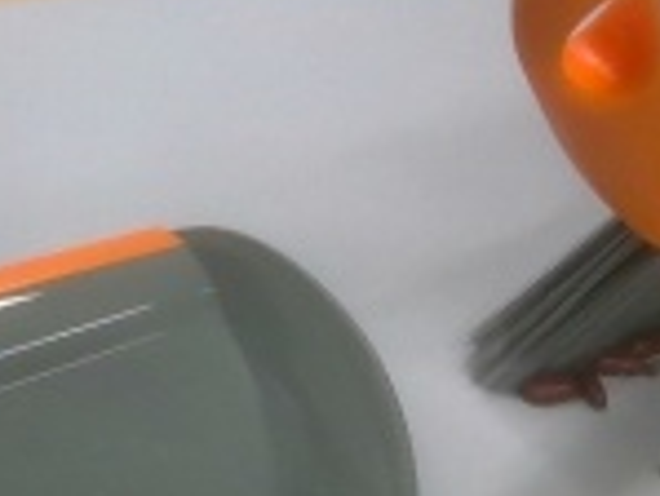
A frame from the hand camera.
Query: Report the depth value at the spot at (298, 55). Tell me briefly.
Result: The spot at (298, 55) sits 0.391 metres from the camera.
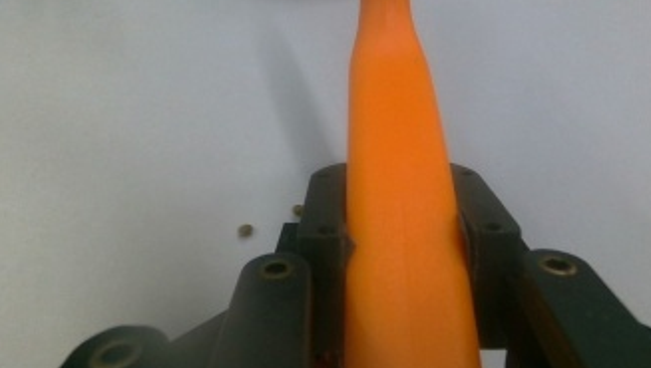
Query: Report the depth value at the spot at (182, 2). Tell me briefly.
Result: The spot at (182, 2) sits 0.256 metres from the camera.
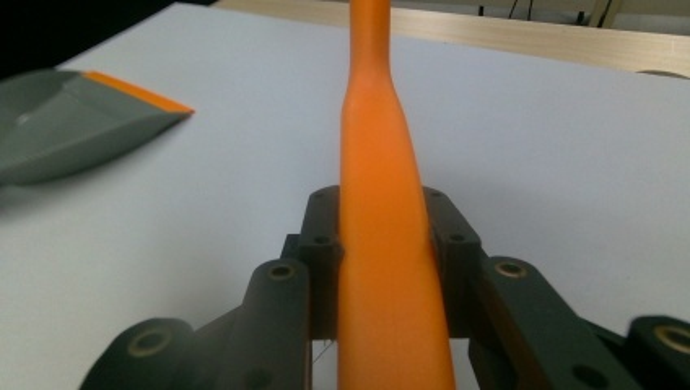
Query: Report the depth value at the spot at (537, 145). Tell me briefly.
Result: The spot at (537, 145) sits 0.201 metres from the camera.
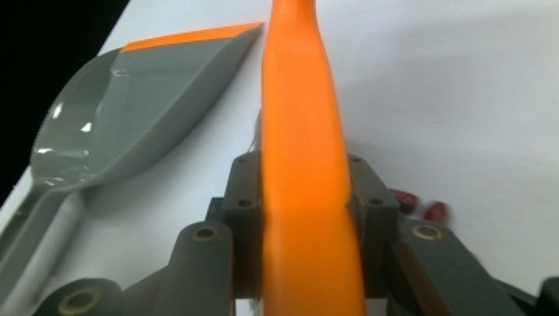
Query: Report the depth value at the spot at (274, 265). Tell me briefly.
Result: The spot at (274, 265) sits 0.073 metres from the camera.
